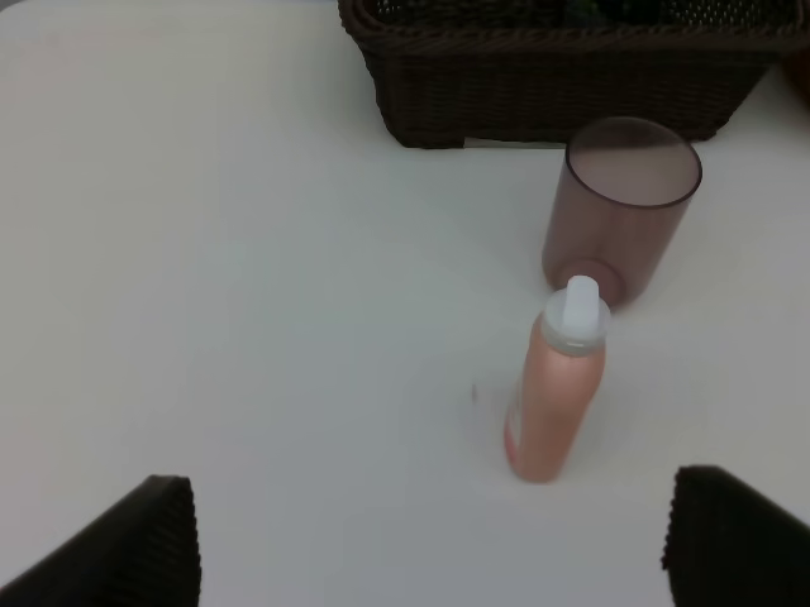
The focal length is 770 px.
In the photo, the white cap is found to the right of the gripper.
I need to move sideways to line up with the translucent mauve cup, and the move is 10.2cm to the right.
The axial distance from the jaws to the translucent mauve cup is 26.9cm.
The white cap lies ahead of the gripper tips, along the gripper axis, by 19.1cm.
